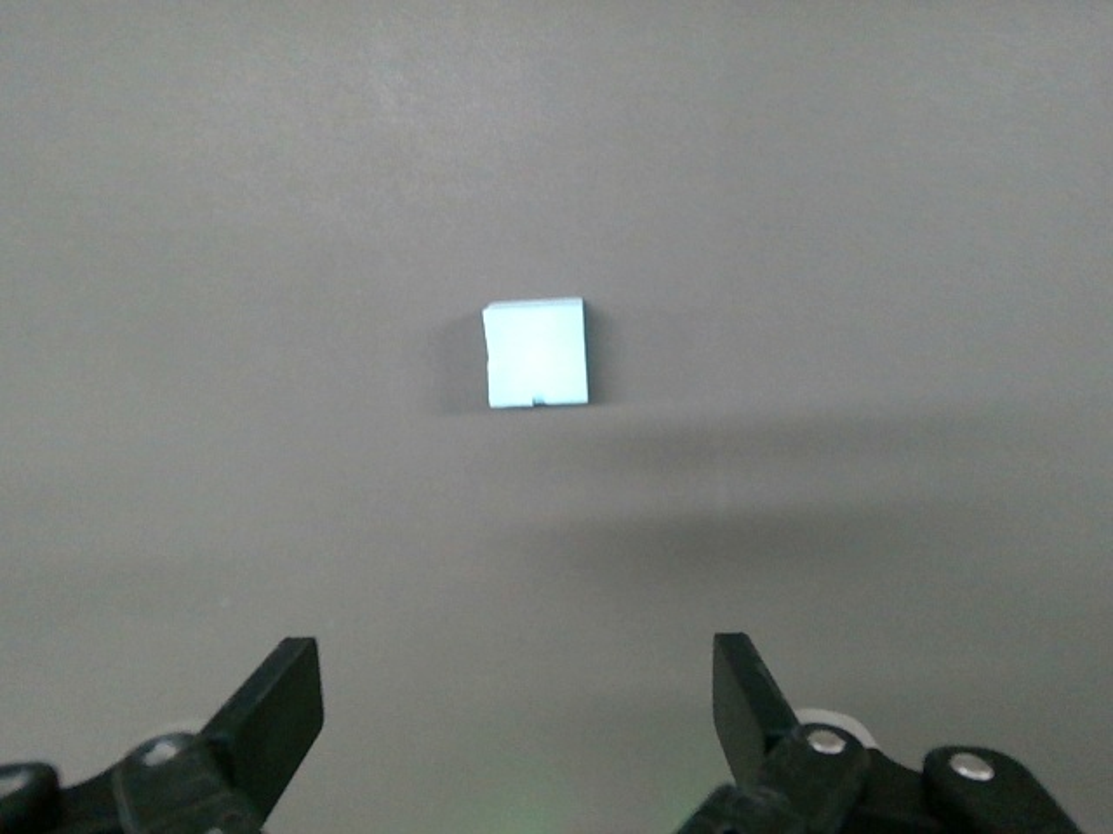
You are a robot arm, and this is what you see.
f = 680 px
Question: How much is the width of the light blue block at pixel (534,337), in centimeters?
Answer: About 6 cm

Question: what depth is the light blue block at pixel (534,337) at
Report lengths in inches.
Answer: About 16 in

